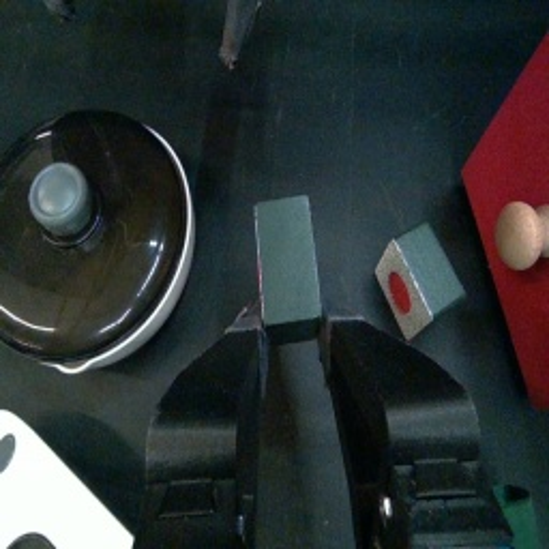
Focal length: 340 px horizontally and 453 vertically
> hey which is further back, point (146, 352) or the drawer at (511, 153)
point (146, 352)
> How far away from the viewer does point (410, 187) sit?
9 inches
> If I'm looking through this camera, how far away is point (121, 357)?
7 inches
> Distance, point (146, 352) to the drawer at (511, 153)?
8 inches
> Estimate the real-world distance between point (251, 67) and point (121, 357).
7 inches
> Out of point (251, 67) and point (155, 457), which one is the farther away?
point (251, 67)
